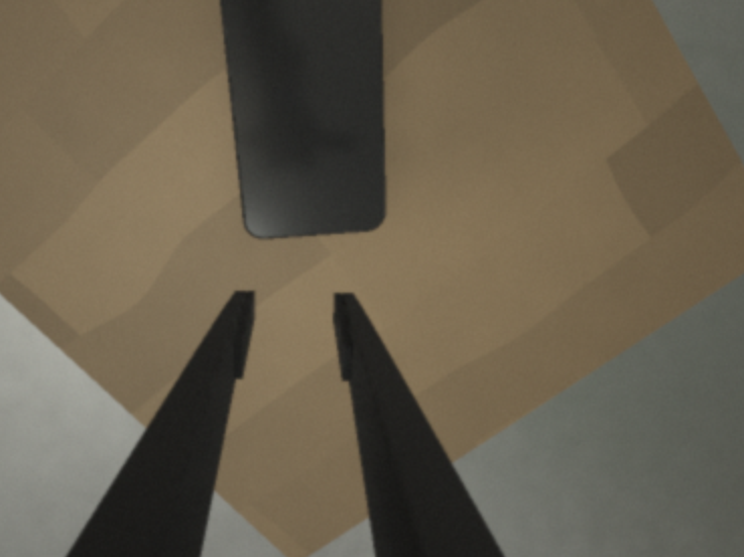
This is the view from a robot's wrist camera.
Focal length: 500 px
1. Is it the surface at (315,529) or the phone that's closer to the gripper fingers?
Between the surface at (315,529) and the phone, my fingertips are closest to the phone.
2. Going by the picture from the wrist, should the gripper shift up or shift down to point at the surface at (428,344)?
In image space, the end effector points at the surface at (428,344) after moving down.
3. Please say if the surface at (428,344) is on the left or right of the tool.
To line up with the surface at (428,344), the gripper must shift right.
